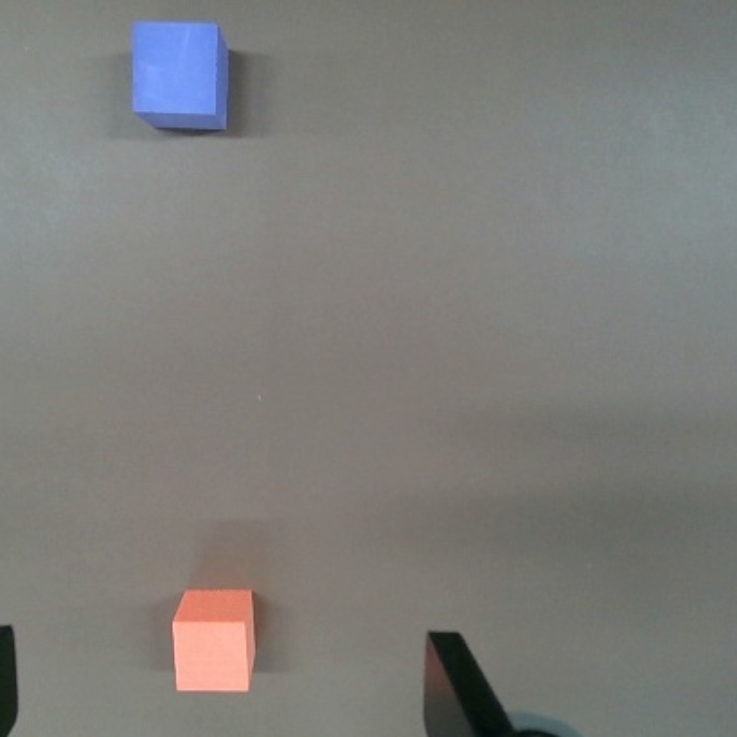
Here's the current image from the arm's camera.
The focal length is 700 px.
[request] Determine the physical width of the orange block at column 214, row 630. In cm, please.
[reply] Something like 6.5 centimetres.
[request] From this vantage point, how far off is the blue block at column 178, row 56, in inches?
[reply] Close to 19.0 inches.
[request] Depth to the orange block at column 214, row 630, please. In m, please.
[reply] About 0.567 metres.
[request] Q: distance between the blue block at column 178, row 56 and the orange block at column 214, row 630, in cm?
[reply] Straight line: 43.7 centimetres.
